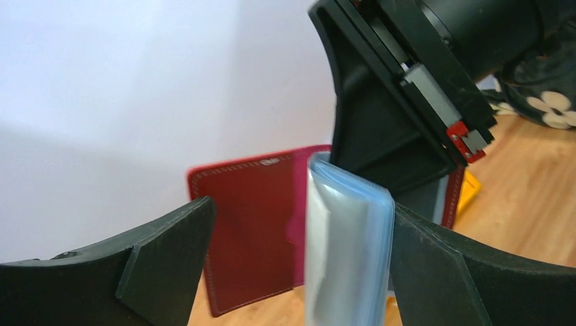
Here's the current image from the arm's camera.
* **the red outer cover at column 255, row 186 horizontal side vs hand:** left
